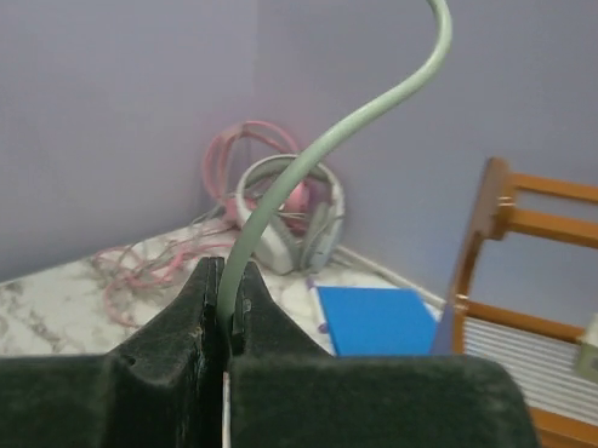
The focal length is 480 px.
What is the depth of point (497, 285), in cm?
67.1
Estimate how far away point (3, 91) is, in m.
0.66
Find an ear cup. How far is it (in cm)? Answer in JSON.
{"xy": [319, 219], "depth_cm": 76.7}
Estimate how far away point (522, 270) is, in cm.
63.8
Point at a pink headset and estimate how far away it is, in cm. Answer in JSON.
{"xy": [217, 154], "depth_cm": 92.9}
